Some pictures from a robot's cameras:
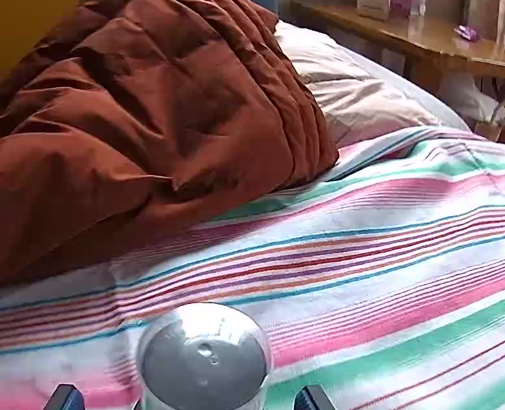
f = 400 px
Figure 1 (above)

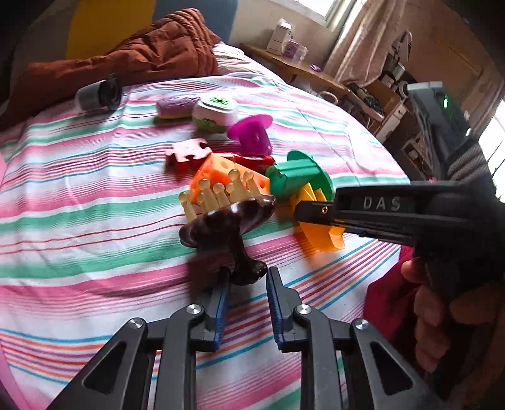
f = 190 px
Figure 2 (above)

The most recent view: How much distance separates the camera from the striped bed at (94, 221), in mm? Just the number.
118
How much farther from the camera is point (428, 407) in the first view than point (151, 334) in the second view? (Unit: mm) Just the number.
99
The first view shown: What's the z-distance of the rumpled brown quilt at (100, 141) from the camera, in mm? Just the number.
223
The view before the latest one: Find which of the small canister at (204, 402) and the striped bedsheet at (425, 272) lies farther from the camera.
striped bedsheet
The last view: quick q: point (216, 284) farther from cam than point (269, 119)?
no
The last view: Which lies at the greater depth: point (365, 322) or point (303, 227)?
point (303, 227)
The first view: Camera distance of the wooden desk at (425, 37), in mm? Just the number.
773
